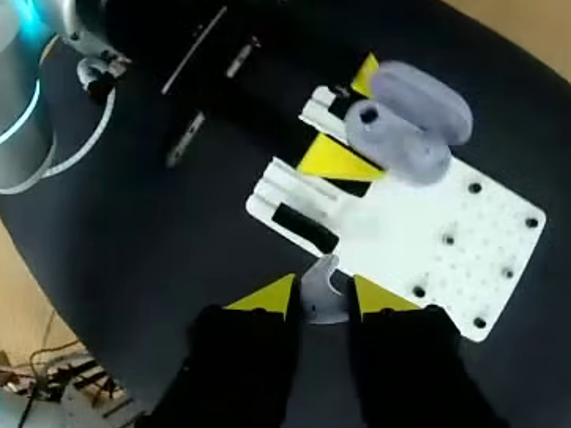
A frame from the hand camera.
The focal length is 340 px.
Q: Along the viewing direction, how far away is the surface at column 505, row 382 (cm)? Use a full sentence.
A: From the viewpoint of this photo, the surface at column 505, row 382 is 30 cm away.
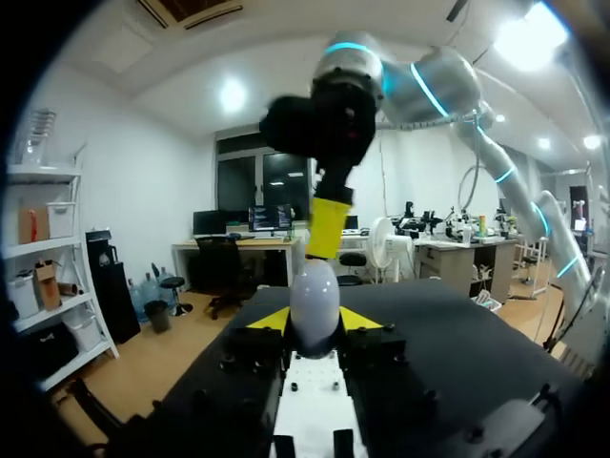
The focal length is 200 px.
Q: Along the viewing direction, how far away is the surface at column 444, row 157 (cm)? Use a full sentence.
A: From the viewpoint of this photo, the surface at column 444, row 157 is 246 cm away.
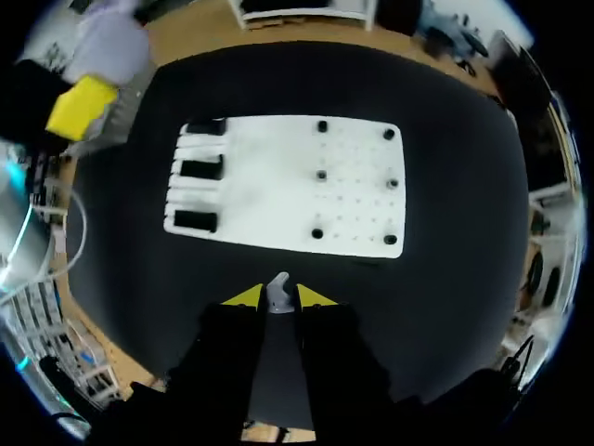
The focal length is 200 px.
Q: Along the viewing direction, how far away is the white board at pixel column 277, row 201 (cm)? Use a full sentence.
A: From the viewpoint of this photo, the white board at pixel column 277, row 201 is 21 cm away.
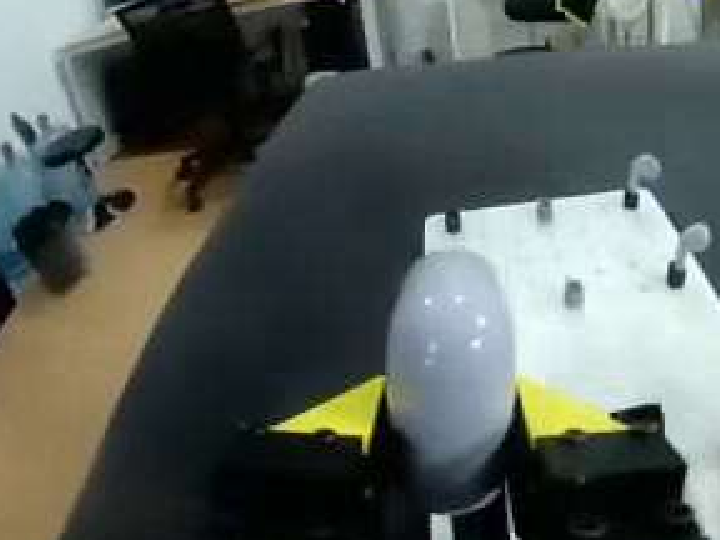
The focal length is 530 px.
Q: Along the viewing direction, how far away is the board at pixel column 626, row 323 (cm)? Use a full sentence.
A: From the viewpoint of this photo, the board at pixel column 626, row 323 is 24 cm away.
